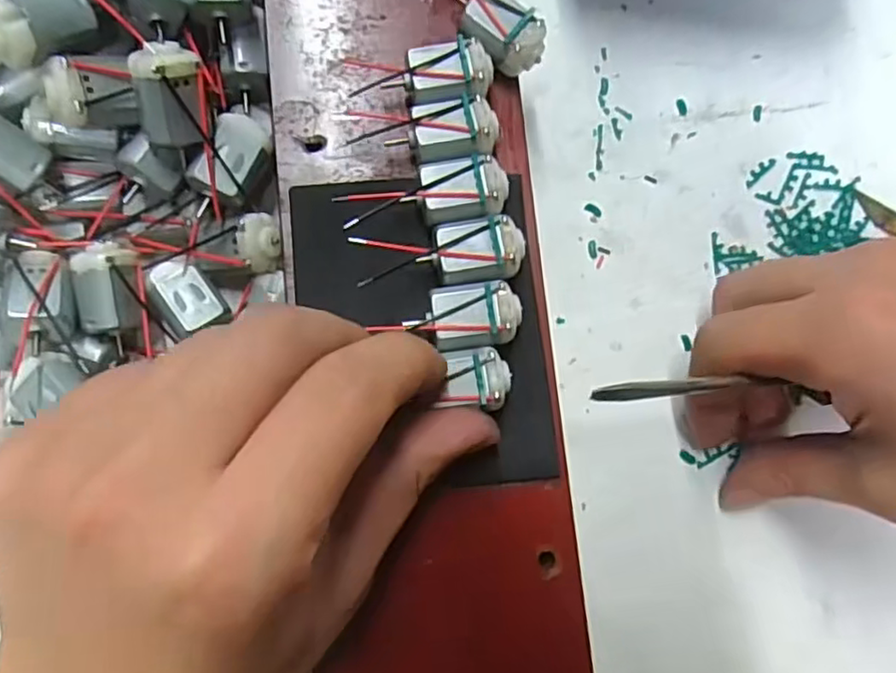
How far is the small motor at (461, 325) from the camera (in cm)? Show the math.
Opposite edges: (403, 323), (523, 310)
True size ≈ 3.7 cm
Size in the image = √((523 − 403)² + (323 − 310)²) = 121 px
Focal length ≈ 660 px
Distance = focal length × true size ÷ size in the image = 660 × 3.7 ÷ 121 = 20.2 cm
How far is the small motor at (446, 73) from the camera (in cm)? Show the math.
Opposite edges: (386, 83), (494, 69)
True size ≈ 3.6 cm
Size in the image = √((494 − 386)² + (83 − 69)²) = 109 px
Distance = focal length × true size ÷ size in the image = 660 × 3.6 ÷ 109 = 21.8 cm
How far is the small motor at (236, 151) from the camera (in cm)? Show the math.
Opposite edges: (252, 116), (207, 194)
True size ≈ 2.8 cm
Size in the image = √((252 − 207)² + (194 − 116)²) = 90 px
Distance = focal length × true size ÷ size in the image = 660 × 2.8 ÷ 90 = 20.5 cm
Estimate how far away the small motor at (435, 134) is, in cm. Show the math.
Opposite edges: (384, 143), (499, 125)
True size ≈ 3.7 cm
Size in the image = √((499 − 384)² + (143 − 125)²) = 116 px
Distance = focal length × true size ÷ size in the image = 660 × 3.7 ÷ 116 = 21.1 cm
